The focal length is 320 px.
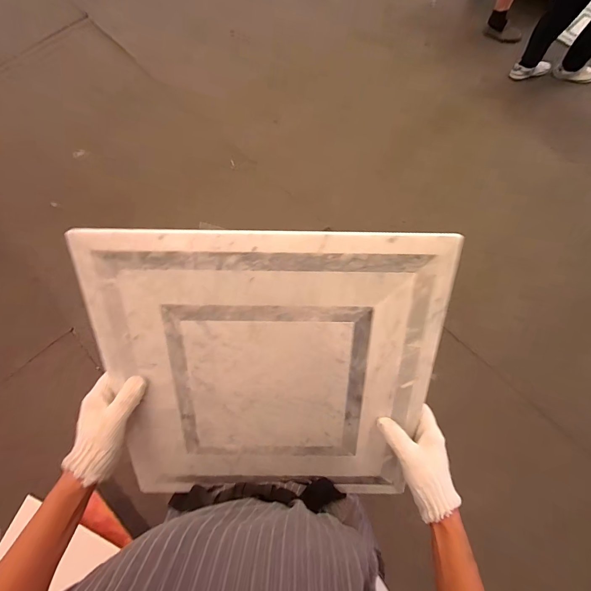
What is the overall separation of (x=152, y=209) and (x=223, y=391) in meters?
2.12

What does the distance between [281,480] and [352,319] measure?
28.3 cm

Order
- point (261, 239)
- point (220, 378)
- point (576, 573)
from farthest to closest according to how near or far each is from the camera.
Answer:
point (576, 573) > point (220, 378) > point (261, 239)

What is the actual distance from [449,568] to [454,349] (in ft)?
4.21

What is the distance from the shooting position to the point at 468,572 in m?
0.35

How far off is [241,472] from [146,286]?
1.016 feet

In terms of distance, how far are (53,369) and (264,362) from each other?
64.74 inches

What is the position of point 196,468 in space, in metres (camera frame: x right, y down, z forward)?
(-0.147, 0.257, 0.471)

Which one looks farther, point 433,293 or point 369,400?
point 369,400

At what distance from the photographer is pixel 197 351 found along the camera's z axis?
38.0 centimetres

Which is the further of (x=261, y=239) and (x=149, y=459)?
(x=149, y=459)

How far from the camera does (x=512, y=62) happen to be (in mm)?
2040

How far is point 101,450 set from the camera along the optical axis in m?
0.36

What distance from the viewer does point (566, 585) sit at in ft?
4.07

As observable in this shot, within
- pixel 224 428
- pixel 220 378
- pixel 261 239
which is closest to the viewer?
pixel 261 239

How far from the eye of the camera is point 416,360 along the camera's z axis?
1.263ft

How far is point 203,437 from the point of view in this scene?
0.44 m

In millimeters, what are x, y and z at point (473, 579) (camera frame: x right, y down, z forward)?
(193, 306, 343)

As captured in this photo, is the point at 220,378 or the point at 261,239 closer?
the point at 261,239

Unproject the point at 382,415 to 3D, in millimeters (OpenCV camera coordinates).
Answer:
(114, 159, 418)

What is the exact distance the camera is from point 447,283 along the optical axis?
13.57 inches

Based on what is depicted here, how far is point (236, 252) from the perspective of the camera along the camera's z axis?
0.33m

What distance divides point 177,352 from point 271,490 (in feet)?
0.76
